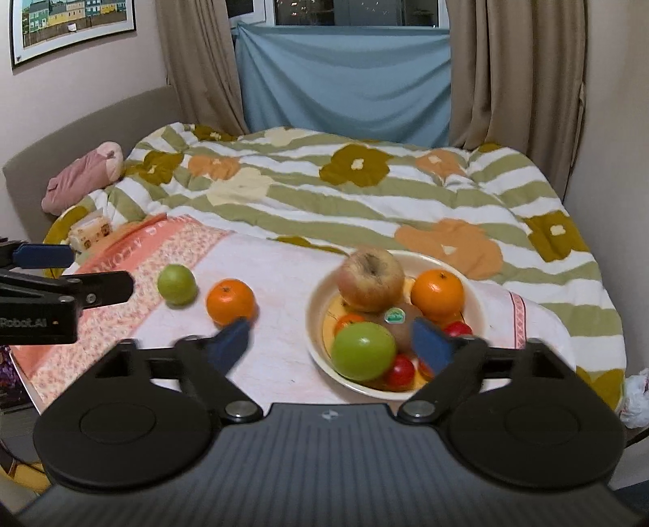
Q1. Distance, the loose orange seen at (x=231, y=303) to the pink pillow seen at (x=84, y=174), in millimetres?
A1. Around 1066 millimetres, point to point.

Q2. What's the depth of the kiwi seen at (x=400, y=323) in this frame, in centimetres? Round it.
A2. The kiwi seen at (x=400, y=323) sits about 28 centimetres away.

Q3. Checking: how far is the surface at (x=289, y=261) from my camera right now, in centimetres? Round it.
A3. 43 centimetres, roughly.

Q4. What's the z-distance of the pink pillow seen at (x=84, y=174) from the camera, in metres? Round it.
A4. Roughly 0.87 metres.

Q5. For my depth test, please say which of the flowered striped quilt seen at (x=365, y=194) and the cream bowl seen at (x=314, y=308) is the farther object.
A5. the flowered striped quilt

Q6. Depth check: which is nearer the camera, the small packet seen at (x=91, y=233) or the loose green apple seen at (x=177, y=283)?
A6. The loose green apple is closest.

